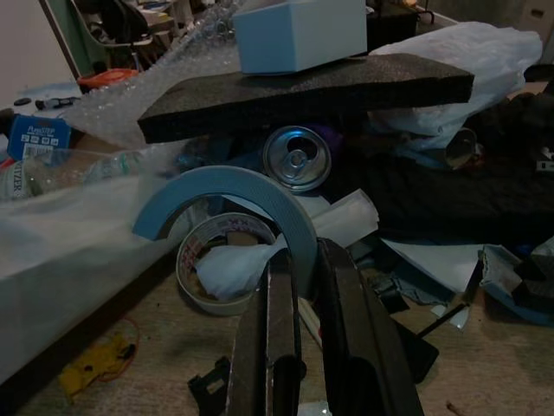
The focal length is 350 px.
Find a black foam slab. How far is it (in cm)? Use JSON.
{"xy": [303, 91], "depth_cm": 22.6}
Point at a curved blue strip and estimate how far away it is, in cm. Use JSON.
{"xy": [227, 180], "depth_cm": 10.4}
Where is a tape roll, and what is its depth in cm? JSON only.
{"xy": [213, 306], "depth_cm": 24.1}
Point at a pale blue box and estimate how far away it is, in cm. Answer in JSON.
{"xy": [299, 33], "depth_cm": 25.5}
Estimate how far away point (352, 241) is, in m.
0.200
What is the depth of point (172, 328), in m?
0.252
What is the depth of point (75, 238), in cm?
20.8
